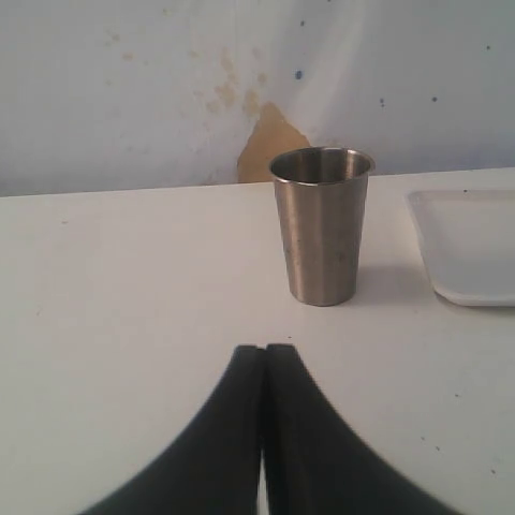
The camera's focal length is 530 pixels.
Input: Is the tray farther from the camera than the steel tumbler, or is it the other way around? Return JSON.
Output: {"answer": "tray"}
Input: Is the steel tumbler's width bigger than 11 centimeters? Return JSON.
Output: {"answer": false}
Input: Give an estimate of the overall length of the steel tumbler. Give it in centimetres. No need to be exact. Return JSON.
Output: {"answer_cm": 14}
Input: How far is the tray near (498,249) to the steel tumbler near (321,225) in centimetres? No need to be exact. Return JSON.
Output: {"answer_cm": 23}
